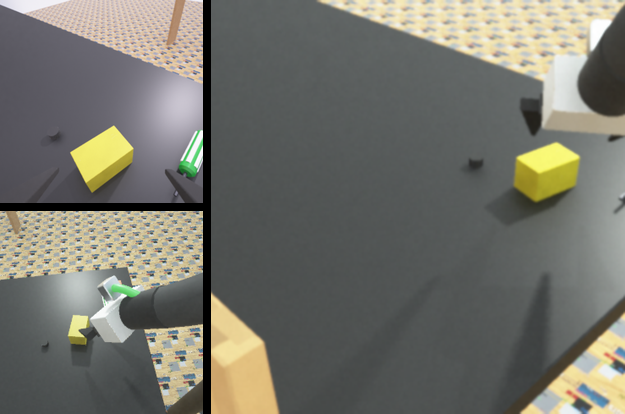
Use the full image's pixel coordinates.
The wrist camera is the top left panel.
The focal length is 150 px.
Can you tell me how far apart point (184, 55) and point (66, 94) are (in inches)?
81.53

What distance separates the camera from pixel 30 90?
35.0 centimetres

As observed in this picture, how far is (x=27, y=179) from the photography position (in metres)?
0.215

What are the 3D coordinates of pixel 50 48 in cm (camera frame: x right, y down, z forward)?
(-16.1, -17.1, 49.2)

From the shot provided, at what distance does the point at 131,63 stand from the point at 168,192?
295mm

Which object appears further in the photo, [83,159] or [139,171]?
[139,171]

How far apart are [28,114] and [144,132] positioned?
0.723ft

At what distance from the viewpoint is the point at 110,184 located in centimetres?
19.5

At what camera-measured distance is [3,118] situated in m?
0.299

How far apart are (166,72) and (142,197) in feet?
0.884

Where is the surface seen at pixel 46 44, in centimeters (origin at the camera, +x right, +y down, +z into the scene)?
(-18.2, -18.9, 51.2)

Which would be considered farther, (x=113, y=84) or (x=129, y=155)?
(x=113, y=84)

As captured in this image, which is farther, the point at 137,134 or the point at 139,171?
the point at 137,134

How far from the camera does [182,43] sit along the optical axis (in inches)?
83.81

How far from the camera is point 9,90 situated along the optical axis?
0.358 meters

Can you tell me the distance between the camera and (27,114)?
299 millimetres

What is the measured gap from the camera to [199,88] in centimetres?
29.6

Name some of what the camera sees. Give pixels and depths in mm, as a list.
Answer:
- screwdriver (194,154): 186 mm
- block (103,158): 177 mm
